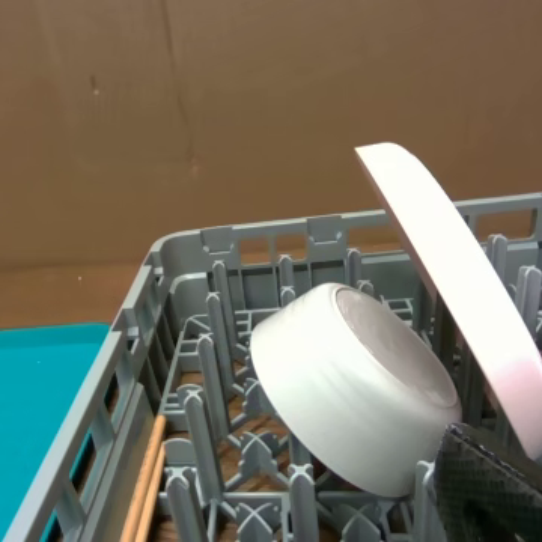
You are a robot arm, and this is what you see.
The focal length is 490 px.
In the image from the wrist camera, what shift lines the gripper up on the thin wooden chopstick at (146, 473)? Use cm. -> 3.4 to the left and 16.8 down
How far is the thin wooden chopstick at (146, 473) beyond where the jaws currently end, along the gripper axis? Use cm. Just the number. -> 14.8
